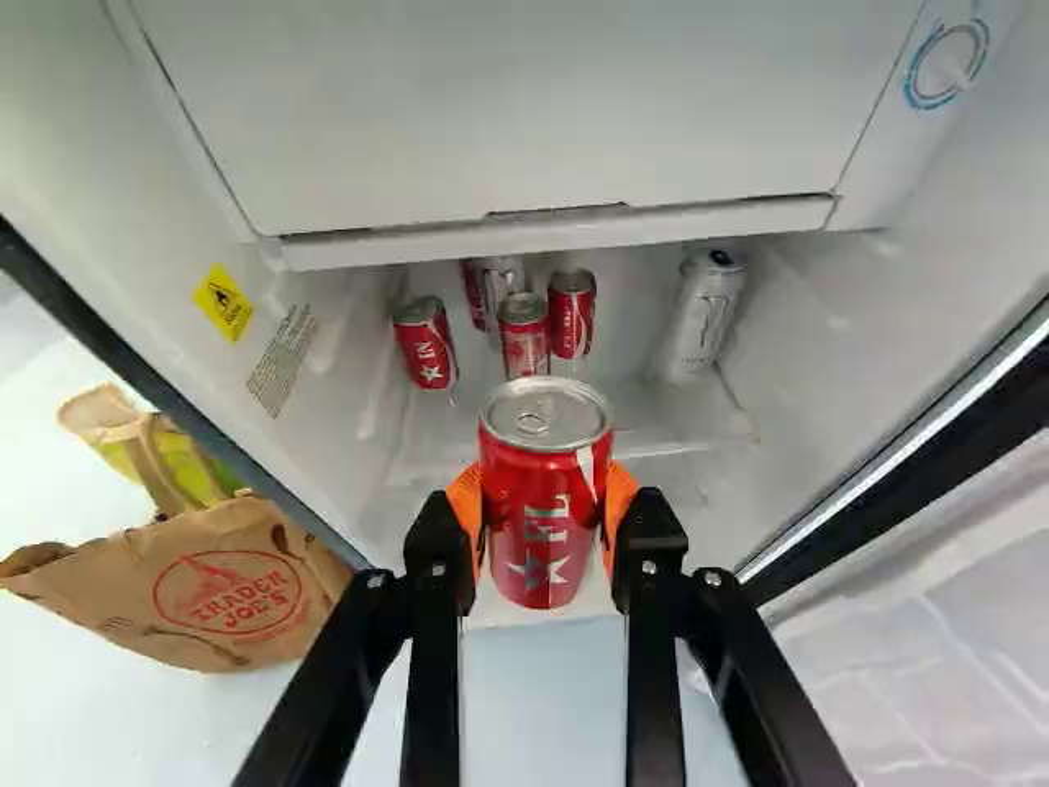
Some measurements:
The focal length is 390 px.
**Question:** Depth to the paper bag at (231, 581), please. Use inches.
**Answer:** 21.2 in.

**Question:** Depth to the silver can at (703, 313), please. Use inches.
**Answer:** 16.2 in.

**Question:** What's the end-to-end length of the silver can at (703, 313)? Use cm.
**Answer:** 15.7 cm.

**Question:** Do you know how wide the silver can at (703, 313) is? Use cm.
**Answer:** 6.3 cm.

